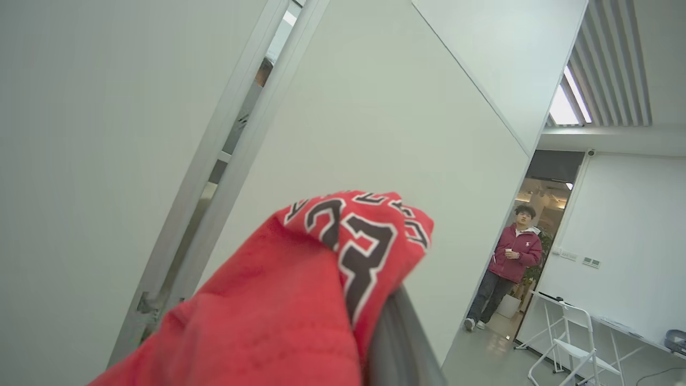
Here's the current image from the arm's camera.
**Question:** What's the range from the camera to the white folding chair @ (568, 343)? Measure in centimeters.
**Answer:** 205.4 cm

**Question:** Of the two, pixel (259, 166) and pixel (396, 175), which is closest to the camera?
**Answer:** pixel (259, 166)

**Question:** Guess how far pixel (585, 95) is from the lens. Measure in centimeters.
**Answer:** 259.0 cm

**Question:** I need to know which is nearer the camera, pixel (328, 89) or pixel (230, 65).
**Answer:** pixel (230, 65)

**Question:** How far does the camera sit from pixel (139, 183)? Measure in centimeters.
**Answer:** 39.5 cm

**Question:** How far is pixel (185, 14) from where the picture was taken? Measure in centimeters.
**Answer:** 37.2 cm

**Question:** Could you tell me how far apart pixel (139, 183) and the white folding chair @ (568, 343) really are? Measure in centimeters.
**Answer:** 290.6 cm

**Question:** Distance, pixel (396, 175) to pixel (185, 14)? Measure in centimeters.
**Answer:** 48.5 cm

